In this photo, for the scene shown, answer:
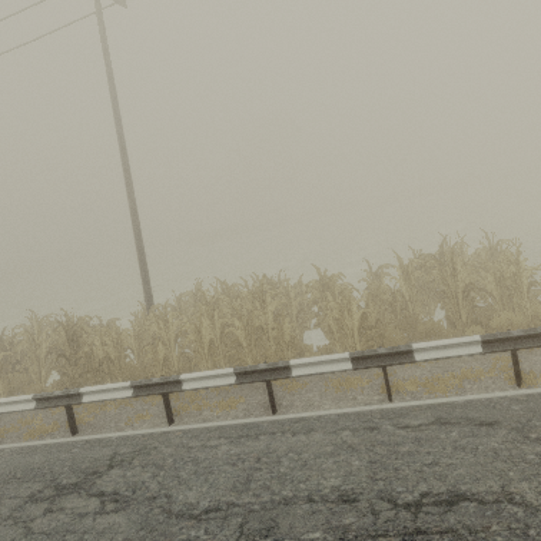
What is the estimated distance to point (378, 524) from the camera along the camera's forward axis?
493 cm

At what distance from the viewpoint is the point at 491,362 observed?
864 cm

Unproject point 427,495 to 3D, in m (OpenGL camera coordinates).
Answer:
(1.68, -2.38, -5.19)

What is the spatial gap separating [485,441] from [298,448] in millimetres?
2440

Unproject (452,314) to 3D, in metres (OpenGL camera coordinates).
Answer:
(4.01, -0.91, -10.26)

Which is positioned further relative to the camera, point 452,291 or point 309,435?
point 452,291

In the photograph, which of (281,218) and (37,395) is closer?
(37,395)

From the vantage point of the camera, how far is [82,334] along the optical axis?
11425 mm

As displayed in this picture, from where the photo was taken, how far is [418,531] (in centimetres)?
473

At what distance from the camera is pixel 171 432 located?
815 centimetres

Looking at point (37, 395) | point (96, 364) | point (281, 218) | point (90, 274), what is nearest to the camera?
point (37, 395)

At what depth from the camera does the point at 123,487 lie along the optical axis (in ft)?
21.8

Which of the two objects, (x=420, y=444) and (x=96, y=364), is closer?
(x=420, y=444)

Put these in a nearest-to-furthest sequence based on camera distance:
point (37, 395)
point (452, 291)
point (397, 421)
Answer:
point (397, 421) < point (37, 395) < point (452, 291)

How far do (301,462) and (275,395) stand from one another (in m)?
2.86

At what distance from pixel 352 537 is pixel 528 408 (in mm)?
3326

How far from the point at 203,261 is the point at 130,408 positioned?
34308mm

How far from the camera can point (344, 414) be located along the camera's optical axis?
7.54 metres

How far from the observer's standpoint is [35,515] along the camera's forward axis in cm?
636
